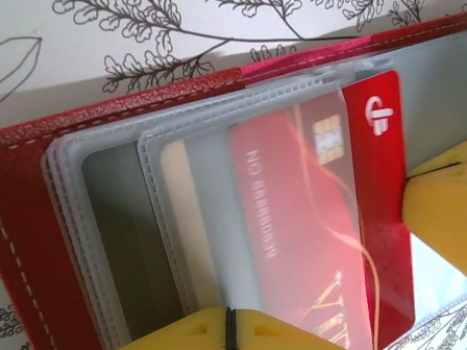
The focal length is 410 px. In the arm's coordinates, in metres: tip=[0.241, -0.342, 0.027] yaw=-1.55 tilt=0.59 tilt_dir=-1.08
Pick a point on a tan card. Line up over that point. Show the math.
Tan card: pixel (180, 222)
Where the gripper would land: (205, 307)
Gap right in the image ~ -0.010 m
Gap up in the image ~ 0.027 m
Image right, in the arm's axes = (cos(yaw), sin(yaw)) = (cos(-1.55), sin(-1.55)) = (0.021, -1.000)
Image up, in the arm's axes = (-sin(yaw), cos(yaw)) = (1.000, 0.021)
Move = gap right * image right + gap up * image up = -0.010 * (0.021, -1.000) + 0.027 * (1.000, 0.021) = (0.027, 0.011) m
Target = tip + move = (0.241, -0.342) + (0.027, 0.011) = (0.268, -0.331) m
Length of the move = sqrt(0.027**2 + 0.011**2) = 0.029 m
Already lined up (within 0.02 m)? 0.029 >= 0.02, so no
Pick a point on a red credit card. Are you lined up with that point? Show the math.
Red credit card: pixel (302, 211)
Where the gripper would land: (205, 307)
Gap right in the image ~ 0.022 m
Gap up in the image ~ 0.025 m
Image right, in the arm's axes = (cos(yaw), sin(yaw)) = (cos(-1.55), sin(-1.55)) = (0.021, -1.000)
Image up, in the arm's axes = (-sin(yaw), cos(yaw)) = (1.000, 0.021)
Move = gap right * image right + gap up * image up = 0.022 * (0.021, -1.000) + 0.025 * (1.000, 0.021) = (0.025, -0.021) m
Target = tip + move = (0.241, -0.342) + (0.025, -0.021) = (0.266, -0.363) m
Length of the move = sqrt(0.025**2 + (-0.021)**2) = 0.033 m
Lined up (within 0.02 m)? 0.033 >= 0.02, so no
